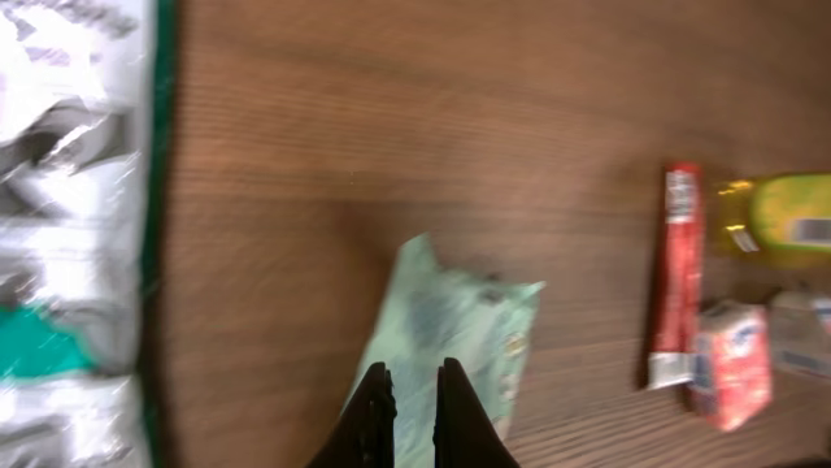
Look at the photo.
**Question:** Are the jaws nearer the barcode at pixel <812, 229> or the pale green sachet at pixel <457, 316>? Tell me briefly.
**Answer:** Should be the pale green sachet.

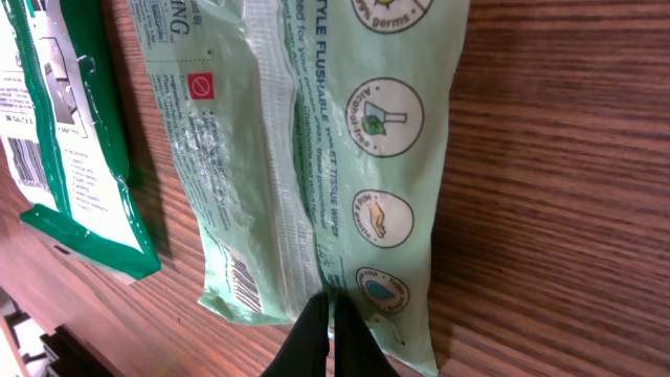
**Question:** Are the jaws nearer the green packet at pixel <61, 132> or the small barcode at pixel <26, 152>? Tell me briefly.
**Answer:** Should be the green packet.

